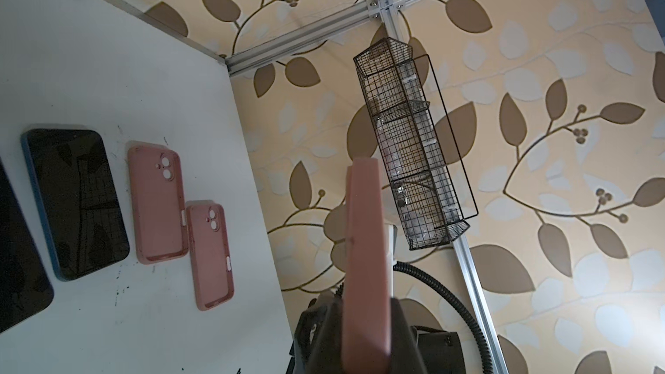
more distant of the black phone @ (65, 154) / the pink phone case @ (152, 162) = the pink phone case
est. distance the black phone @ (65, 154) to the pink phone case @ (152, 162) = 11 centimetres
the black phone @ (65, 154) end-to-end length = 15 centimetres
